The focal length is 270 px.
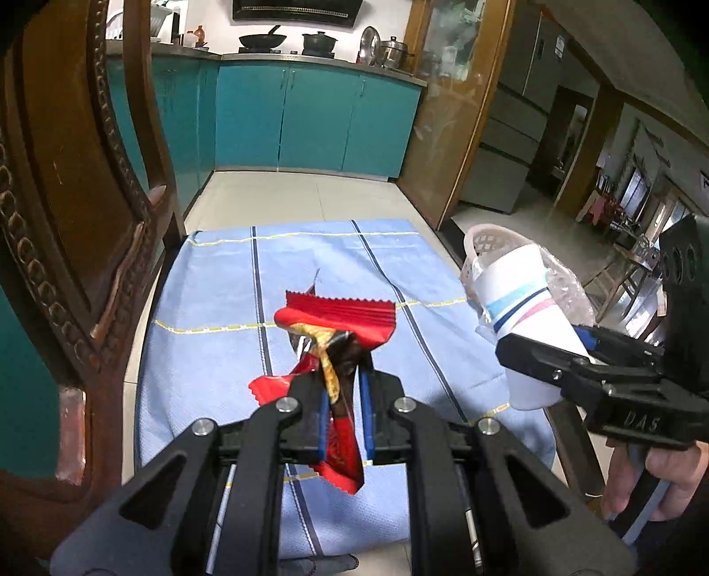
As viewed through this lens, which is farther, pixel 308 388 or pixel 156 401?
pixel 156 401

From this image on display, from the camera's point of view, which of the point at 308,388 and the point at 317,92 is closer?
the point at 308,388

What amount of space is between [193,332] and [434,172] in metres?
1.515

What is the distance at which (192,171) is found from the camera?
1.094 meters

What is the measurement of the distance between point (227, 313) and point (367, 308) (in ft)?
0.740

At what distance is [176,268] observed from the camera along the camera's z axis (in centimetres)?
29.7

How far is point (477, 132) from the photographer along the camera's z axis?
1050 mm

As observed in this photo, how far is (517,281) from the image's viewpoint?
0.130 meters

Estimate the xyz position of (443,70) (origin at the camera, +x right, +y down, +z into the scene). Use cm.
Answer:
(59.9, -129.1, 116.9)

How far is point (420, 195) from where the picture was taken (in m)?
1.559

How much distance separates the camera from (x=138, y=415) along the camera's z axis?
5.90 inches

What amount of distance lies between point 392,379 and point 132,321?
0.203 meters

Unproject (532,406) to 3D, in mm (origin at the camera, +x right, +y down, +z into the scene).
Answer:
(117, 75, 126)

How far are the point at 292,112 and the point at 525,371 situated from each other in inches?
67.32

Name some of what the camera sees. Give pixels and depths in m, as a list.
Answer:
- blue cloth (213, 355): 0.235 m
- red snack wrapper (341, 317): 0.093 m

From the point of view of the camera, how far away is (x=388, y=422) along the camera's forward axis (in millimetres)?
73

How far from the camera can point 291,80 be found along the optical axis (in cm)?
122.7
